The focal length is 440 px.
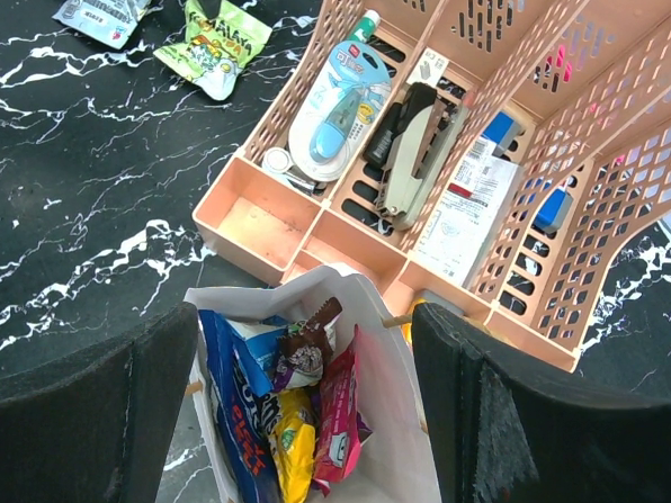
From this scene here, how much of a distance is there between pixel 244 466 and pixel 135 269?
246 millimetres

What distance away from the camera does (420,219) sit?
0.403m

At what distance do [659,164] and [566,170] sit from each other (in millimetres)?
101

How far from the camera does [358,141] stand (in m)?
0.454

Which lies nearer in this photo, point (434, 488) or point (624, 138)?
point (434, 488)

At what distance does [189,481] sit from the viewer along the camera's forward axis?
0.367 metres

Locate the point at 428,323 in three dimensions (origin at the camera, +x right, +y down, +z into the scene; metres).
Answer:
(0.028, 0.021, 0.132)

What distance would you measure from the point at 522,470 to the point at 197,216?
0.309m

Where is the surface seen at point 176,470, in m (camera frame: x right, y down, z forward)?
(-0.135, 0.186, 0.367)

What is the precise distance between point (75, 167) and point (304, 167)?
0.216 metres

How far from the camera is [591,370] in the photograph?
45.6 cm

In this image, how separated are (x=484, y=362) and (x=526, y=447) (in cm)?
2.2

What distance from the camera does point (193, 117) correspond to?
44.7 cm

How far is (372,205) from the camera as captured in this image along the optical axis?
45.1cm

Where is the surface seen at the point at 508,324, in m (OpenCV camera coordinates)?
(0.145, 0.061, 0.371)

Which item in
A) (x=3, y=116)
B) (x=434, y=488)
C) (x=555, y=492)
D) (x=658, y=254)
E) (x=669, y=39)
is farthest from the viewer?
(x=658, y=254)

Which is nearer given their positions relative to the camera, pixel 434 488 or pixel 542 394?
pixel 542 394

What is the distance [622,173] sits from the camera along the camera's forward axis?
1.473 feet

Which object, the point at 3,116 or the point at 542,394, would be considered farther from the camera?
the point at 3,116

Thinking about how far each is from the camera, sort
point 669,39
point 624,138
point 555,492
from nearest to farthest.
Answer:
point 555,492, point 669,39, point 624,138

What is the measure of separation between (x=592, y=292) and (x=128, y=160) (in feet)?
1.452

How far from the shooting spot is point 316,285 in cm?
26.0

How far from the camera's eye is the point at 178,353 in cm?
12.7
